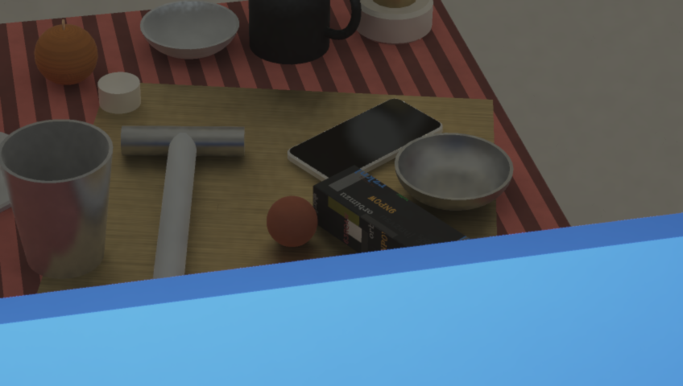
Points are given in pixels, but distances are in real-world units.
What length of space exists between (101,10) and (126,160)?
2050 millimetres

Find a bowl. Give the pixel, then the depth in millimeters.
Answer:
(189, 28), 1670 millimeters

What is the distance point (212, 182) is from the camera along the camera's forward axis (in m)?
1.459

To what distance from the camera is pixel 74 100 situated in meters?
1.565

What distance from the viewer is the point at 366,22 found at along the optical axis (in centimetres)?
165.5

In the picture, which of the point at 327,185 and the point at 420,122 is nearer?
the point at 327,185

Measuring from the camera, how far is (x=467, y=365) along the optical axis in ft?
2.914

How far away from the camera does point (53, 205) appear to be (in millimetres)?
1287

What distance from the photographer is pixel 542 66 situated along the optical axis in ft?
10.908

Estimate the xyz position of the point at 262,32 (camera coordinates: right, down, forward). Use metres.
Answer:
(-0.078, -0.157, 1.616)

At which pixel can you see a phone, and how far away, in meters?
(363, 140), 1.503 meters

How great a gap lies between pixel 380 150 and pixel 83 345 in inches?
27.50

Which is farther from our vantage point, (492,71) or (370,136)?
(492,71)

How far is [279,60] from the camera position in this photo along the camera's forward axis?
1.625 m

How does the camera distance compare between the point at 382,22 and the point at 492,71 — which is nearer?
the point at 382,22

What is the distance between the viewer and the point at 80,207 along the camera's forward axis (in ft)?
4.256

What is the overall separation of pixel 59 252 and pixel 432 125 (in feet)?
1.272

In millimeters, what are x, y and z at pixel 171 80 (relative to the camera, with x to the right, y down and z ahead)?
(-165, -110, 1598)

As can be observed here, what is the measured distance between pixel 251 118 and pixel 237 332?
2.364 ft
